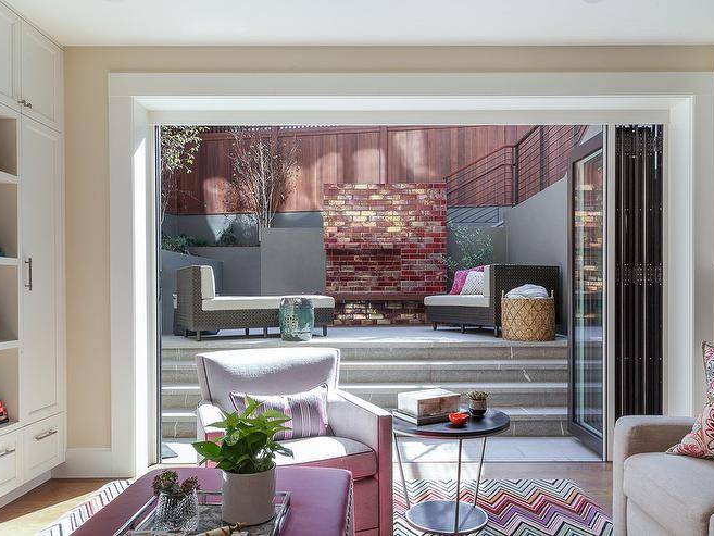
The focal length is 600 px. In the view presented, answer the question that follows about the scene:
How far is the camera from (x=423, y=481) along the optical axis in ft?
11.2

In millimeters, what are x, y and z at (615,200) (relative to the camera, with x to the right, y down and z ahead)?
(1648, -429, 3801)

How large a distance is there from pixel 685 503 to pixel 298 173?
8.30 m

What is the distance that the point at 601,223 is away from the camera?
12.9 feet

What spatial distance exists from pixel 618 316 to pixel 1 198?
3633 mm

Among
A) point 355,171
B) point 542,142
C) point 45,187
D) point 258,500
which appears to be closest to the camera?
point 258,500

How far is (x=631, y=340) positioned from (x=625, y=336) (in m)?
0.05

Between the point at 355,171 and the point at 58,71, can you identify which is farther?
the point at 355,171

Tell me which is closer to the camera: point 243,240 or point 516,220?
point 516,220

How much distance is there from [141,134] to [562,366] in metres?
3.73

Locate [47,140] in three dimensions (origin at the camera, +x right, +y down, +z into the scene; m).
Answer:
(-1.74, -0.71, 3.44)

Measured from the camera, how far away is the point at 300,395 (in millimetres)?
2870

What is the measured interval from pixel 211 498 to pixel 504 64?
2.87 metres

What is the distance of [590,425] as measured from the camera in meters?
4.05

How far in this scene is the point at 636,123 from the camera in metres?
3.71

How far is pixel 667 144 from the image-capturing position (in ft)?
12.1

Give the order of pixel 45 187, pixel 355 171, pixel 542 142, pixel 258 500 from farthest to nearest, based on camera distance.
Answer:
pixel 355 171 > pixel 542 142 > pixel 45 187 > pixel 258 500

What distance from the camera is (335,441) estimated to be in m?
2.68

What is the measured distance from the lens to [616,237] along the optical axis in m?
3.80

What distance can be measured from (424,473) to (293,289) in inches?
227

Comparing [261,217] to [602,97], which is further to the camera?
[261,217]

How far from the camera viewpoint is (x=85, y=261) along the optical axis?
11.8 ft

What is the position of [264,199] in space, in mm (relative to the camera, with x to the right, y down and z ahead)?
(-1455, -1081, 9568)
